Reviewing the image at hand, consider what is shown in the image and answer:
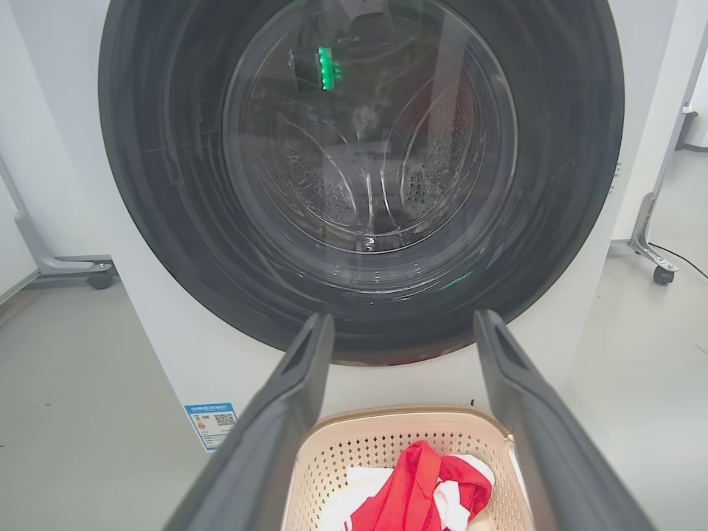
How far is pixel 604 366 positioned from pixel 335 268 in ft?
2.483

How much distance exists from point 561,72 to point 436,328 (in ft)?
0.919

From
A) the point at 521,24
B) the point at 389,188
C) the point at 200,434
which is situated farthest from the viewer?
the point at 200,434

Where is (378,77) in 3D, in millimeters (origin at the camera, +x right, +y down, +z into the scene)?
(24, -178, 346)

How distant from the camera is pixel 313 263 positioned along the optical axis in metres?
0.428

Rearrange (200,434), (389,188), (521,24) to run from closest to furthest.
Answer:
(521,24) → (389,188) → (200,434)

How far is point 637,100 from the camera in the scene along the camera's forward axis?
32.3 centimetres

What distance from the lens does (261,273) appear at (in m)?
0.402

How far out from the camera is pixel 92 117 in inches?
13.11

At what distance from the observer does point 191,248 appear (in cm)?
37.9

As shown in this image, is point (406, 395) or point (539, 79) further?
point (406, 395)

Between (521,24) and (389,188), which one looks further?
(389,188)

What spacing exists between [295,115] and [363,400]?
1.290 feet

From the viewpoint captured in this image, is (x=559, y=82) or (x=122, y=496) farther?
(x=122, y=496)

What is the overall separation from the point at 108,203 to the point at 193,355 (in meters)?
0.210

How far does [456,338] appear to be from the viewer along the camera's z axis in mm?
415

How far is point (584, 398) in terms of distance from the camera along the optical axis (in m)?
0.700

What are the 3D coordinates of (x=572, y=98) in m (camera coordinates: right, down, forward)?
(0.194, -0.149, 0.302)

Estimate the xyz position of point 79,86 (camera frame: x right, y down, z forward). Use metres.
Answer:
(-0.228, -0.149, 0.324)

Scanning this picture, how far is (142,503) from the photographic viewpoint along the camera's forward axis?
469 millimetres

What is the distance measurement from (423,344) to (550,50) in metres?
0.318

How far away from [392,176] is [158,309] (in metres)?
0.313

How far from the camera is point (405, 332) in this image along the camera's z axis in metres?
0.416
